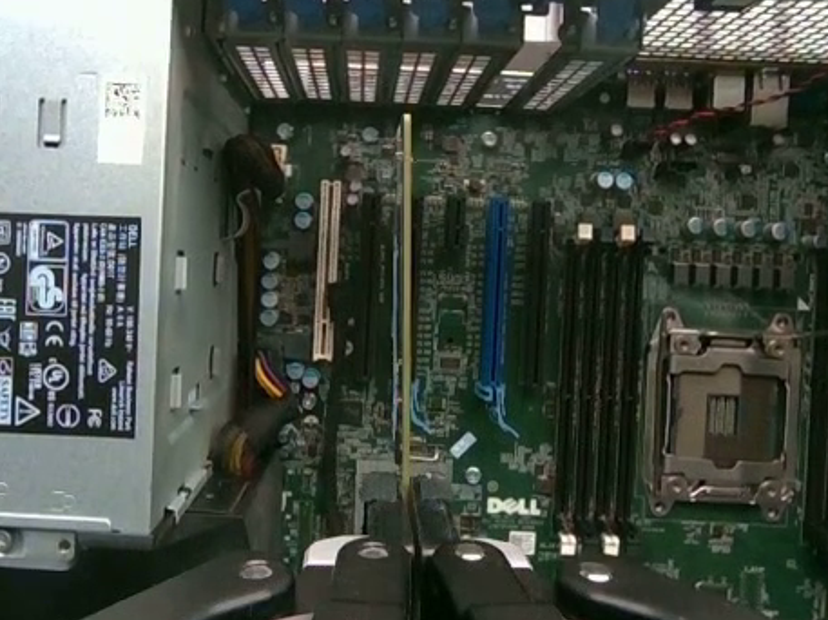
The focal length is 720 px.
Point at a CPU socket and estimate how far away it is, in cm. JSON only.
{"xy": [723, 392], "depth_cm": 34.5}
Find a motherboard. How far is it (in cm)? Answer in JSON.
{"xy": [654, 379], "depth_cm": 34.4}
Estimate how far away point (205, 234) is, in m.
0.27
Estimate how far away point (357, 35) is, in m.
0.24
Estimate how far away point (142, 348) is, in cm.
20.6
